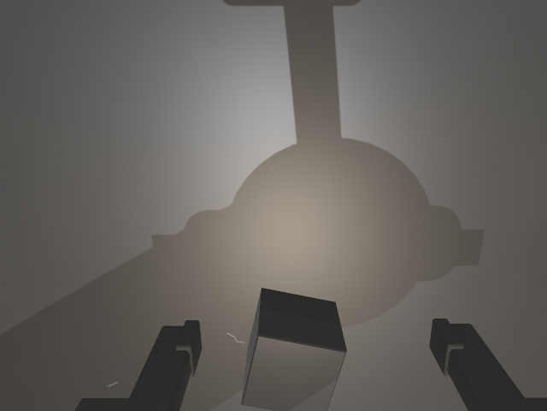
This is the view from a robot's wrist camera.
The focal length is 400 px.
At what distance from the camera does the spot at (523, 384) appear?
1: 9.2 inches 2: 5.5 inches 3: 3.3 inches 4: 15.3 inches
1: 9.2 inches
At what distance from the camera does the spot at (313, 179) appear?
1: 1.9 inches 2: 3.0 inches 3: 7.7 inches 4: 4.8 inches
3: 7.7 inches
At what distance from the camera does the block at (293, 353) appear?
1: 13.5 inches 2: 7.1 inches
2: 7.1 inches
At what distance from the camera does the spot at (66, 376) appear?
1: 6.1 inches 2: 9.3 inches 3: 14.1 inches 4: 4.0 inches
2: 9.3 inches
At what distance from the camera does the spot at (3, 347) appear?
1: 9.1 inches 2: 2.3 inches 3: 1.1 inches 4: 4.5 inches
1: 9.1 inches
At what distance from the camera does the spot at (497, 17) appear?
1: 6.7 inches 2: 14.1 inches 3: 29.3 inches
1: 6.7 inches
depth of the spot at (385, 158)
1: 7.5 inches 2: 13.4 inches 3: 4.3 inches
1: 7.5 inches
